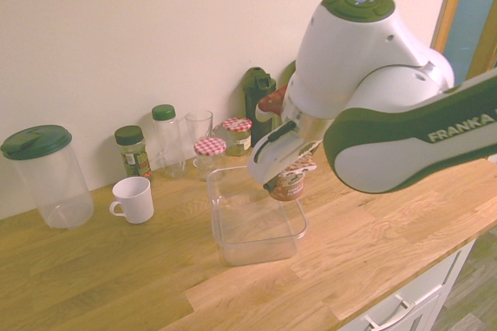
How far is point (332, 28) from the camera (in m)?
0.339
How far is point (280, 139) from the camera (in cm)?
46.8
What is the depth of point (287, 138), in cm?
47.3
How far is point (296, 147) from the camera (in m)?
0.504
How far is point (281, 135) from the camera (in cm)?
45.8
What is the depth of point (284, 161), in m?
0.509
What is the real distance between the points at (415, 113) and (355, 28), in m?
0.104
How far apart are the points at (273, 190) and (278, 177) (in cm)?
4.6
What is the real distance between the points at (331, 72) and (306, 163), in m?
0.274
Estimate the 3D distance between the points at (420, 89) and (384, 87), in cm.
3.3
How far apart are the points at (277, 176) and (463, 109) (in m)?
0.323
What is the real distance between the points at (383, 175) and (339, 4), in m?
0.173
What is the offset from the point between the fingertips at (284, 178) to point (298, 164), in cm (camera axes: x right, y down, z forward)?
2.8, -2.6, 0.2
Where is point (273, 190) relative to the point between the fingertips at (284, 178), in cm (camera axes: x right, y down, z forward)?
-2.3, 2.3, -3.0
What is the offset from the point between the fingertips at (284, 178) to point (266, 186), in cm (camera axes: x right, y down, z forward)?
-3.4, 1.7, -2.2
